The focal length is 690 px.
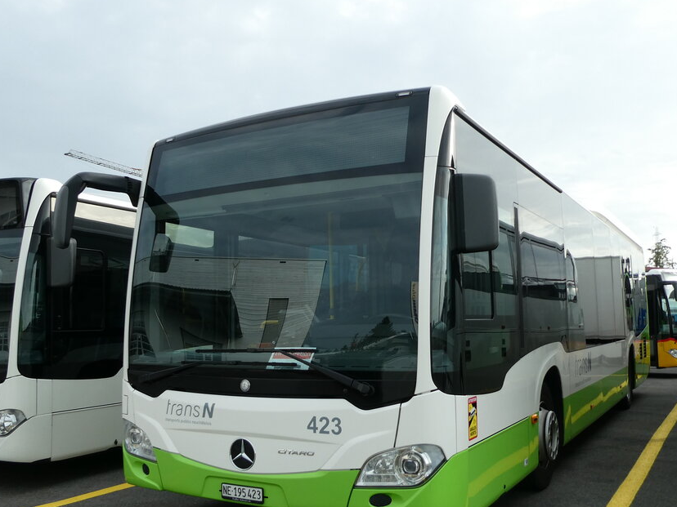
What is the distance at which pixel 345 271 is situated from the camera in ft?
13.2

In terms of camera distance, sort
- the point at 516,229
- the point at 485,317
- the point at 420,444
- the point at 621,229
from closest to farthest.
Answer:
the point at 420,444
the point at 485,317
the point at 516,229
the point at 621,229

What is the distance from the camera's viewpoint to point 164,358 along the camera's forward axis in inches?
176

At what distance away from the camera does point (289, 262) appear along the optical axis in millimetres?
4190

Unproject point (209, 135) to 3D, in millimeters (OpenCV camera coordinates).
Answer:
(-899, -819, 4812)

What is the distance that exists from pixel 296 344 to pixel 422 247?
2.99 ft

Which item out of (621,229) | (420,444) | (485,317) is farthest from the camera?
(621,229)

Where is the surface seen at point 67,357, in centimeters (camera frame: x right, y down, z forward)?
(-254, 97, 630)

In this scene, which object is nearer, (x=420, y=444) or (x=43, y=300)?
(x=420, y=444)

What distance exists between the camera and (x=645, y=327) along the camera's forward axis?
12628mm

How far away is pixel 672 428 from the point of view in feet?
30.2

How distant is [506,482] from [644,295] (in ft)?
30.5

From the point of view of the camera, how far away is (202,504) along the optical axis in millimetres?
5505

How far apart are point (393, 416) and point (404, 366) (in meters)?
0.27

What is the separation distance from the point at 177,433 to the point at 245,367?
2.24 feet

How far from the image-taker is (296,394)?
3.91 m

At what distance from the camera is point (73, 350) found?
6.36 meters

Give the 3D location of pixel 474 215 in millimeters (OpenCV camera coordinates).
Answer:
(757, -213, 3932)

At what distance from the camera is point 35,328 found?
6056mm

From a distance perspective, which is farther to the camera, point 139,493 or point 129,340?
point 139,493

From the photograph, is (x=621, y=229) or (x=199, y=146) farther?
(x=621, y=229)

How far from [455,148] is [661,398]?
1030 cm

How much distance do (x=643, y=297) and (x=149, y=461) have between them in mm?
10530
